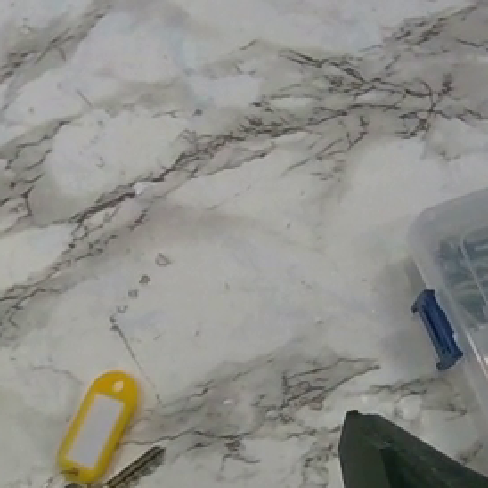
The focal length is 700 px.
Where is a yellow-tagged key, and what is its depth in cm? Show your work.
Position in the image: (102, 417)
Opposite edges: (73, 477), (123, 372)
Size in the image = √((123 − 73)² + (477 − 372)²) = 116 px
Physical size ≈ 4.7 cm
Distance from the camera = focal length × physical size / size in the image = 700 × 4.7 / 116 = 28.4 cm
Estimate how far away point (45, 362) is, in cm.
30.1
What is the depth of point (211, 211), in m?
0.310
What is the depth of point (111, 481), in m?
0.282
